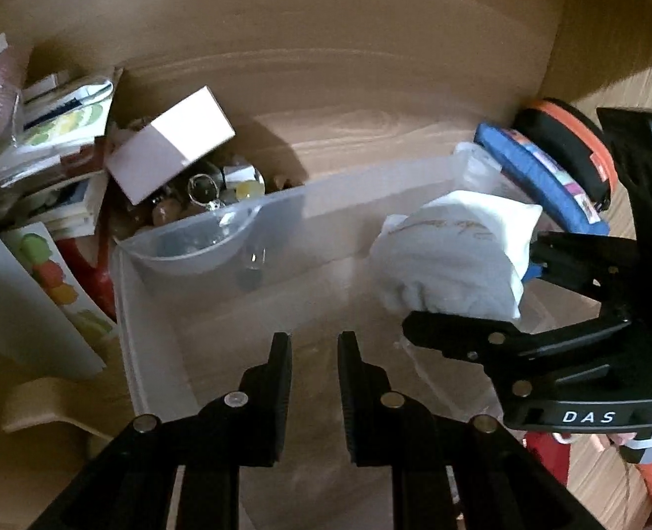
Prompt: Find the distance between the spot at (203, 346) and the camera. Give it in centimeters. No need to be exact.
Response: 17 centimeters

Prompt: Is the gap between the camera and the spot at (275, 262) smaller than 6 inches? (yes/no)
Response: No

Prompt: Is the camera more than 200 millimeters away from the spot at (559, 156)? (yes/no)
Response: Yes

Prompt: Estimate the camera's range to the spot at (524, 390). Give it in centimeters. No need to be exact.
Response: 8 centimeters

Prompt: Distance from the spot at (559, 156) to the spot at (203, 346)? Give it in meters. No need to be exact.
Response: 0.41 meters

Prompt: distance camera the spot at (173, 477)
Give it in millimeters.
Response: 61 millimeters

